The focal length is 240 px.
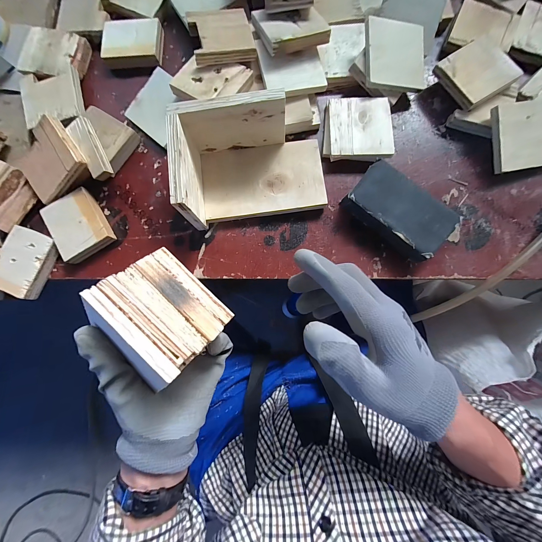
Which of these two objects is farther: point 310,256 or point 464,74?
point 464,74

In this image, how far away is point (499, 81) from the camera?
0.334 metres

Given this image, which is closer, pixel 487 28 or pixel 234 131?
pixel 234 131

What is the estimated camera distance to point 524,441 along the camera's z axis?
0.711ft

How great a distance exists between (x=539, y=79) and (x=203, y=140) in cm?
49.4

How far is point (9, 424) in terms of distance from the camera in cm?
90.7

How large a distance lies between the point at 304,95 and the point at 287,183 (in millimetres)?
140

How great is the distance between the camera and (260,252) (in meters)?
0.352

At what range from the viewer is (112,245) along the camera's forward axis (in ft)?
1.177

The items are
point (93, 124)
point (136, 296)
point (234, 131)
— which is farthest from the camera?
point (93, 124)

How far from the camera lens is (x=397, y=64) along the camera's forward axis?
1.135 ft

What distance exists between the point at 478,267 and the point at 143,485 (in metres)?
0.471

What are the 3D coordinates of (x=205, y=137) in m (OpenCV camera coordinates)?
(-0.089, -0.181, 0.326)

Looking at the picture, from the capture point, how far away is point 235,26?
0.348 m

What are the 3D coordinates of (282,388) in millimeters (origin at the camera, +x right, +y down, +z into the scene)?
(19, 198, 405)

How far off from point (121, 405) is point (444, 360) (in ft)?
1.577

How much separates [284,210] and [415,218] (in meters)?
0.175

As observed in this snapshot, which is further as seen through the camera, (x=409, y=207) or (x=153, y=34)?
(x=153, y=34)

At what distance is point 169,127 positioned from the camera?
0.922ft

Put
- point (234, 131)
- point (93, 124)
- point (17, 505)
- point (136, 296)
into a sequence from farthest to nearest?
1. point (17, 505)
2. point (93, 124)
3. point (234, 131)
4. point (136, 296)

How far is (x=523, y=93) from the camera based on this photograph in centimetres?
35.1

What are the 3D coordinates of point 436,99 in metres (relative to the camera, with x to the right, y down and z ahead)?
(0.256, -0.265, 0.373)

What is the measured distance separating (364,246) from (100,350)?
33.1 centimetres
